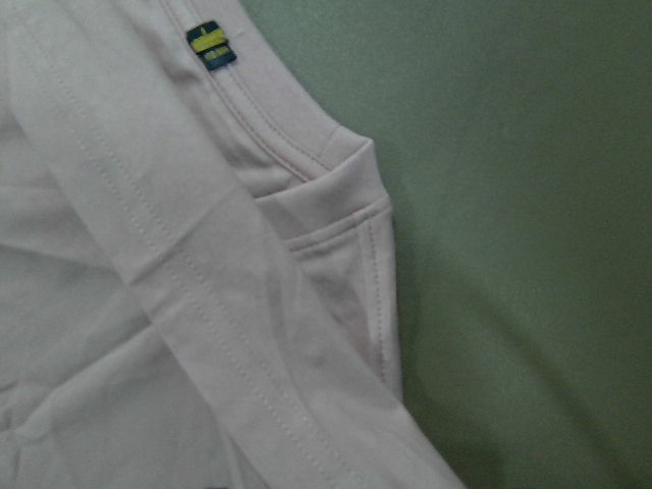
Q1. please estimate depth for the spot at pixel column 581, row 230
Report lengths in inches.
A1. 6.3 in.

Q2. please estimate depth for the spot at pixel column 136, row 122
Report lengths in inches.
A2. 6.2 in.

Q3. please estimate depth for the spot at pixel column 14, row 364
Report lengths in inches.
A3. 6.3 in.

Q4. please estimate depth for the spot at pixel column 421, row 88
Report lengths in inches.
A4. 6.5 in.

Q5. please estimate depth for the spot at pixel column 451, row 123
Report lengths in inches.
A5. 6.4 in.

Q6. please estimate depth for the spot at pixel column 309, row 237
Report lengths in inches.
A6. 6.4 in.

